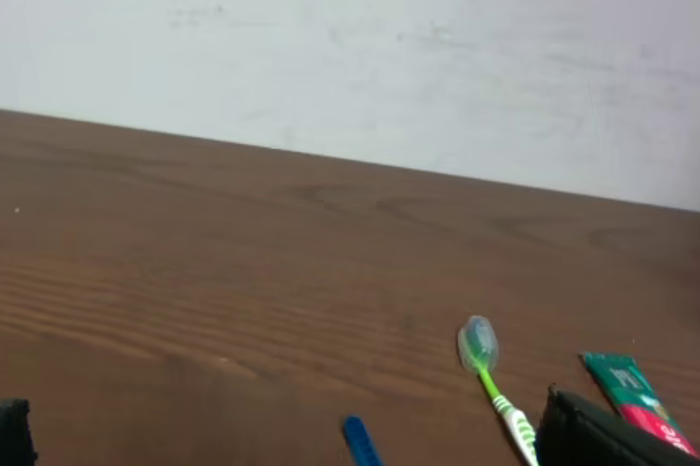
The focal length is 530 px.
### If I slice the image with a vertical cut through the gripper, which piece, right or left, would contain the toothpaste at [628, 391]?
right

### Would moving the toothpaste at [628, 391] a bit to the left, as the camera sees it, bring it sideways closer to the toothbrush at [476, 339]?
yes

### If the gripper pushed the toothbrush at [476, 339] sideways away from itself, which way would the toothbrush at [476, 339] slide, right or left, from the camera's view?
right

